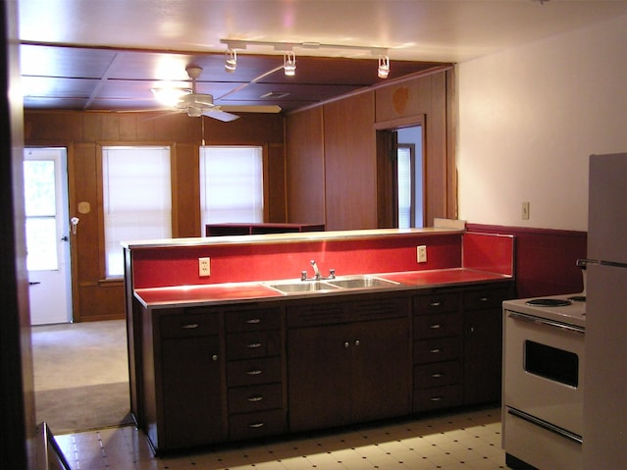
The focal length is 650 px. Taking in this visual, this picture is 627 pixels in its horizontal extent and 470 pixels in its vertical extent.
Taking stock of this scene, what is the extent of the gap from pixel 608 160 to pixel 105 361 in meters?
4.56

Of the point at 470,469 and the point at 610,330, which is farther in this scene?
the point at 470,469

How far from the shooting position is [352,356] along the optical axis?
393 centimetres

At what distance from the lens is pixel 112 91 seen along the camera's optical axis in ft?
20.0

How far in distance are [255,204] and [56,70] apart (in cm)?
355

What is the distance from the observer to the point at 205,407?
143 inches

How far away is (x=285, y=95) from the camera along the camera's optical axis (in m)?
6.49

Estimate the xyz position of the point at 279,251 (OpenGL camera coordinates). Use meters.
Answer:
(-0.23, -0.11, -4.32)

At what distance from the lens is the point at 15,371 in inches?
12.0

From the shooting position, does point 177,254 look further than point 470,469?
Yes

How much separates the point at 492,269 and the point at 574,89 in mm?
1328

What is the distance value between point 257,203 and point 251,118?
1.06m

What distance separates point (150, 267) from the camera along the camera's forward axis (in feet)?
13.2

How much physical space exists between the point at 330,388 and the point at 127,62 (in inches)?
106

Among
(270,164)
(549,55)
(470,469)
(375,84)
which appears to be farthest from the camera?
(270,164)

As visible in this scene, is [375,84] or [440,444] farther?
[375,84]

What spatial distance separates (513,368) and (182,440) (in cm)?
183

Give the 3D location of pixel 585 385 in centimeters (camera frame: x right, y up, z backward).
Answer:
(109, -60, -263)

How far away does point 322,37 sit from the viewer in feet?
13.2

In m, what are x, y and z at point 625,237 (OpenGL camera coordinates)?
(1.17, -0.01, -2.46)

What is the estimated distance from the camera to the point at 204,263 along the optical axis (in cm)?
412

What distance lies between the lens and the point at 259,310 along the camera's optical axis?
3695 mm

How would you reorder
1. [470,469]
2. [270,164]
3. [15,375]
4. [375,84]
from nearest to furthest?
[15,375]
[470,469]
[375,84]
[270,164]
